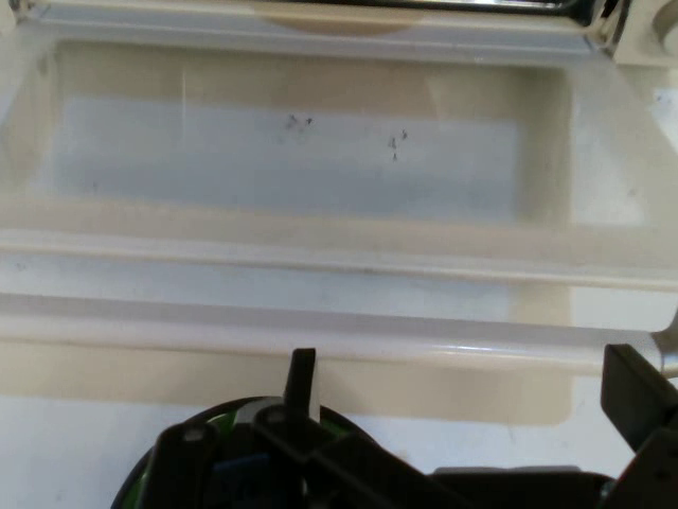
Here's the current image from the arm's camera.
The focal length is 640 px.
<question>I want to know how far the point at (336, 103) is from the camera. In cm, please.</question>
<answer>The range from the camera to the point at (336, 103) is 46.2 cm.</answer>
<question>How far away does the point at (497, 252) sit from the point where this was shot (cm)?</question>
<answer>Along the camera's viewing axis, the point at (497, 252) is 25.2 cm out.</answer>
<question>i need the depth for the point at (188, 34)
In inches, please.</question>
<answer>From the lens, the point at (188, 34) is about 16.3 in away.</answer>
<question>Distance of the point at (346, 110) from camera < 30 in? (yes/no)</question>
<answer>yes</answer>
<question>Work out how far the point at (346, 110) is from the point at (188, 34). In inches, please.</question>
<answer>distance from the point at (346, 110) to the point at (188, 34) is roughly 4.7 in</answer>
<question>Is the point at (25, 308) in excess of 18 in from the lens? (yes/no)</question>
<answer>no</answer>
